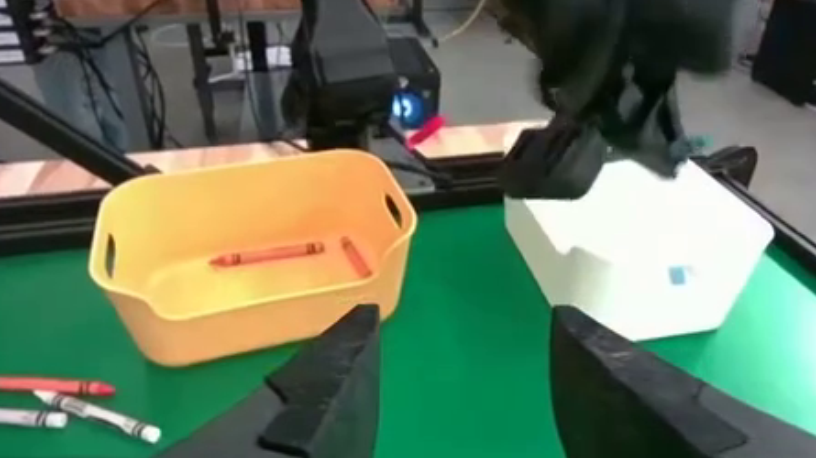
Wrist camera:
Ignoring sideways offset, the red-orange crayon at 76,387 is ahead of the fingertips along the approach axis by 215 mm.
Lining up the fingers on the red-orange crayon at 76,387 means moving them 225 mm to the left and 162 mm down.
